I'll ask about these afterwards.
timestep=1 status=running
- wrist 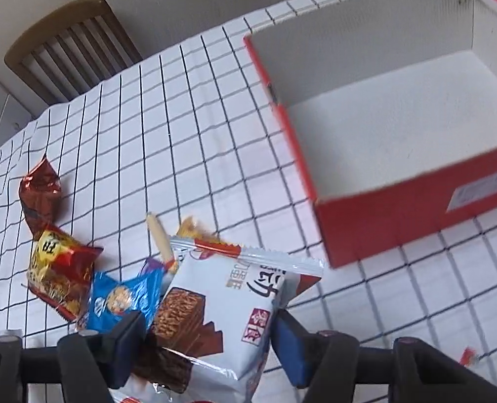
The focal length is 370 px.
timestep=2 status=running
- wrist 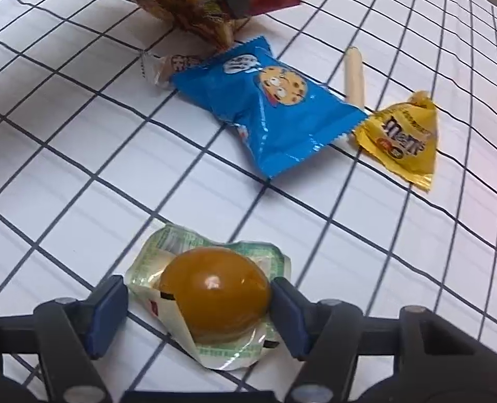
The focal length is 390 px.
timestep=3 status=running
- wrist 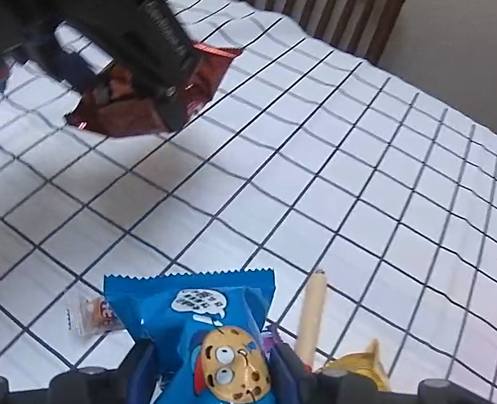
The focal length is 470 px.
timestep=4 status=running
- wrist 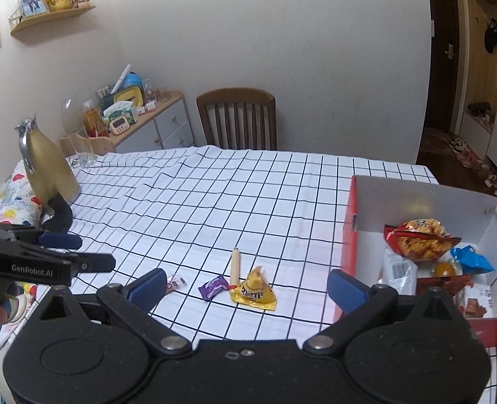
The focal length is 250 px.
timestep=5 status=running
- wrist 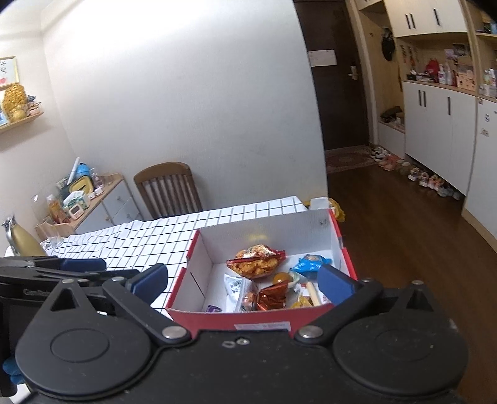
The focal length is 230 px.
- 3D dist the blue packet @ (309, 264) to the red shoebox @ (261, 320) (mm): 151
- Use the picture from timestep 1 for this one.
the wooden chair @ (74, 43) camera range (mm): 1067
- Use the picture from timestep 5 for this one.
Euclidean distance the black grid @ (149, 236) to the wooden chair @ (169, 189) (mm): 761
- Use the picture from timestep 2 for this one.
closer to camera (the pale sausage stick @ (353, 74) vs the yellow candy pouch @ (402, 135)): yellow candy pouch
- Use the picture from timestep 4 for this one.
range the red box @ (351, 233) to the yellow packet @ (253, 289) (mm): 137
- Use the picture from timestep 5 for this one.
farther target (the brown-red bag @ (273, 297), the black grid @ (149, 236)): black grid
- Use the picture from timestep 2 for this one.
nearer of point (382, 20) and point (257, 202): point (257, 202)
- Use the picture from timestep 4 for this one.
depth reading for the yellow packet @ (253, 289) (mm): 298
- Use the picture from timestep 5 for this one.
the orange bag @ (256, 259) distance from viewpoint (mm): 418
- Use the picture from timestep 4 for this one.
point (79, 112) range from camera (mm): 803
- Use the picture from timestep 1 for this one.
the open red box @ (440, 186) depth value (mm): 217
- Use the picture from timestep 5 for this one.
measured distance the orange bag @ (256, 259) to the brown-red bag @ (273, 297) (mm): 82
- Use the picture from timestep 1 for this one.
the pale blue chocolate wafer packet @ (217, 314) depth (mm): 131
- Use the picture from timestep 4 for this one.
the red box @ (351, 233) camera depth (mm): 268
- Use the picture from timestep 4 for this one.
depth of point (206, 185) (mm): 551
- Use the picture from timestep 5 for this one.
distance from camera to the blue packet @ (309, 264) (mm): 394
